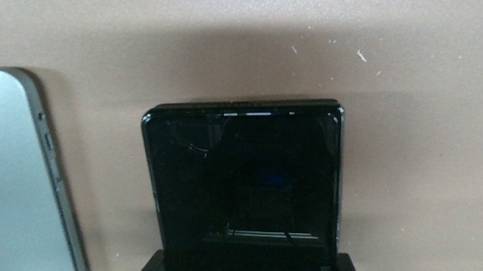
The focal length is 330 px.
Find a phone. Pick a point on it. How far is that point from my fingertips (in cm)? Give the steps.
Where the fingertips would meet: pixel (255, 265), depth ~ 16.4 cm
Phone: pixel (245, 173), depth ~ 12.1 cm
Ahead = object depth - fingertip depth = 12.1 - 16.4 = -4.3 cm
Right of the fingertips ~ -0.1 cm
Down from the fingertips ~ -4.9 cm
Distance = sqrt(ahead**2 + right**2 + down**2) = sqrt((-4.3)**2 + (-0.1)**2 + (-4.9)**2) = 6.5 cm
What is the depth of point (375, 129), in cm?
15.5
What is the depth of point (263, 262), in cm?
13.2
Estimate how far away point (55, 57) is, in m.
0.15
